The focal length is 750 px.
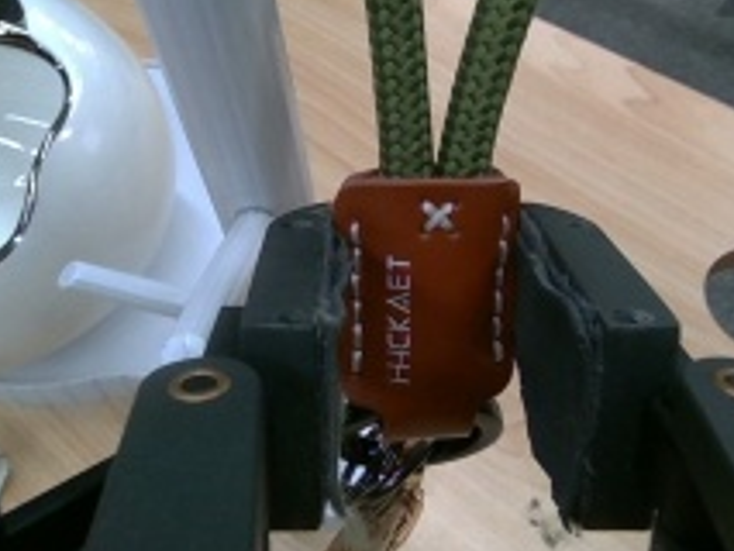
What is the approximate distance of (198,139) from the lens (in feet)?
0.41

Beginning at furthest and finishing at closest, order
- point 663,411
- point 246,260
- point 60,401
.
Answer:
point 60,401 → point 246,260 → point 663,411

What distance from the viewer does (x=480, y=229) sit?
0.09 m

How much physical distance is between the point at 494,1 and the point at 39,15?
172 millimetres

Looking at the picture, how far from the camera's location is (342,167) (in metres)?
0.32

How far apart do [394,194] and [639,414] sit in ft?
0.11

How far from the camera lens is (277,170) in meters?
0.13

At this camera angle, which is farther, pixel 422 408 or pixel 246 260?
pixel 246 260

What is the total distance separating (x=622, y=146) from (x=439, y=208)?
0.870ft

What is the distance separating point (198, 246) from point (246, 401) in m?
0.23

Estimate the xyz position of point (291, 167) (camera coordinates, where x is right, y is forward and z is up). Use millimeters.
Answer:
(-13, 132, 19)

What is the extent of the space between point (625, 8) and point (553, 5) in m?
0.13

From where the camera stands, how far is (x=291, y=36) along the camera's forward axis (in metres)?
0.37

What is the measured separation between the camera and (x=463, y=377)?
0.09 metres

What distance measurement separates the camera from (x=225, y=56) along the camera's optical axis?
0.356 feet

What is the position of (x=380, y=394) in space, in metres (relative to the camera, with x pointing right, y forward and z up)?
(0.002, 0.088, -0.014)

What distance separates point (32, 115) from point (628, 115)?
25.0cm

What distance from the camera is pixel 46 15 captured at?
0.21 metres

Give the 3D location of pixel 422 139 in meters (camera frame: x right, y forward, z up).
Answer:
(0.006, 0.087, 0.016)

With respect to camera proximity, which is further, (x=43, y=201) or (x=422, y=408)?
(x=43, y=201)

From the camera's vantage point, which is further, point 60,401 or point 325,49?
point 325,49

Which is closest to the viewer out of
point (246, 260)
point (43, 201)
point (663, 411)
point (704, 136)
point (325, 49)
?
point (663, 411)

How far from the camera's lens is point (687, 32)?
4.319 feet
